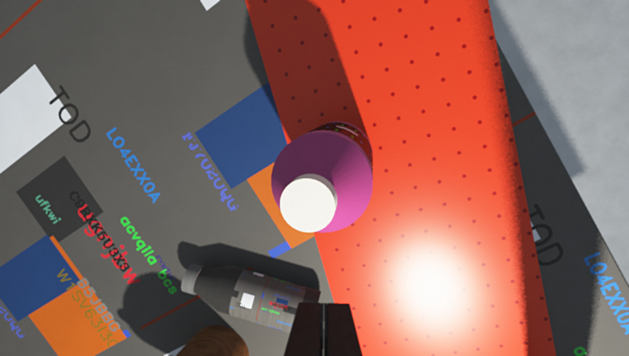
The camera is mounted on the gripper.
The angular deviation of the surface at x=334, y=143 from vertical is 32°.
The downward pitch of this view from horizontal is 75°.
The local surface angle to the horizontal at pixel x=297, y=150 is 58°.
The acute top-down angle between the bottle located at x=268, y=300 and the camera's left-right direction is 12°.
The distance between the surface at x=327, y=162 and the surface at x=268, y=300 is 200 millimetres.
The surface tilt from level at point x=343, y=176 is 58°.
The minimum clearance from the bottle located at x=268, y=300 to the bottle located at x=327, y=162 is 104 millimetres.
